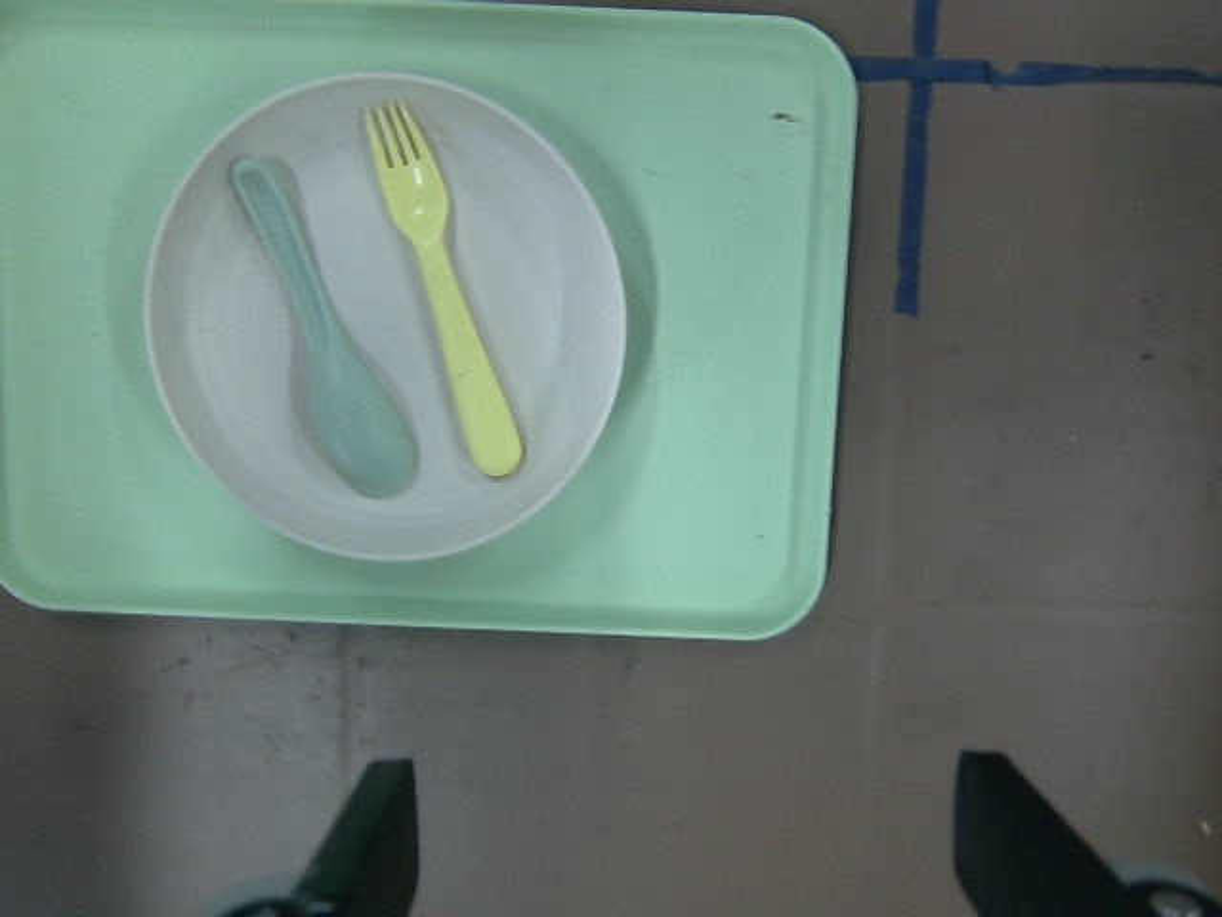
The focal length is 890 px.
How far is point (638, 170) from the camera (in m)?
0.382
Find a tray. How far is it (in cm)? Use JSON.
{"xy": [707, 128], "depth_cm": 38.0}
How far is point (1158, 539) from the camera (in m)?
0.399
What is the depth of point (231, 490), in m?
0.378
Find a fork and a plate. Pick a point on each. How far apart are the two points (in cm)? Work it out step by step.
Fork: at (413, 186), depth ≈ 37.4 cm
Plate: at (531, 249), depth ≈ 38.3 cm
Gap in the image plane ≈ 5.5 cm
Depth gap = 38.3 - 37.4 = 0.9 cm
Total distance = sqrt(gap in the image plane^2 + depth gap^2) = sqrt(5.5^2 + 0.9^2) = 5.6 cm
